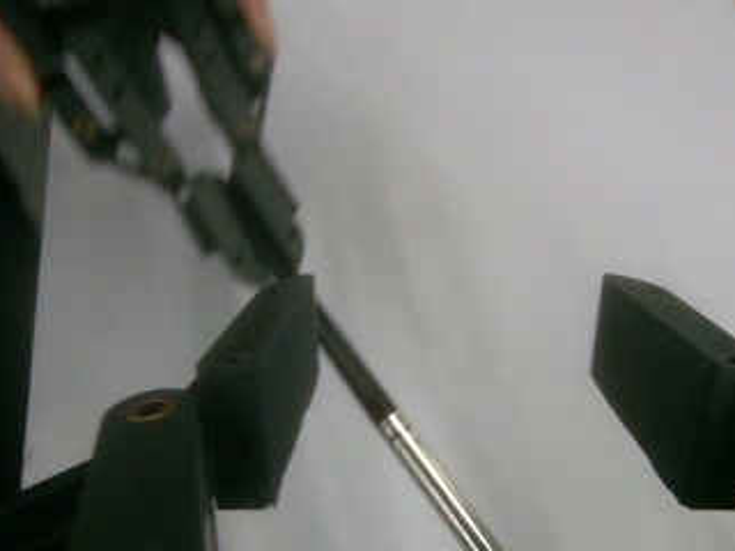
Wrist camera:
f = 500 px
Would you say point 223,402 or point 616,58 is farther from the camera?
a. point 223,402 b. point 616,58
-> b
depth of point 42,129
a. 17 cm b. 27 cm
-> b
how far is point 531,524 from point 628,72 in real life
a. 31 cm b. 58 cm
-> a
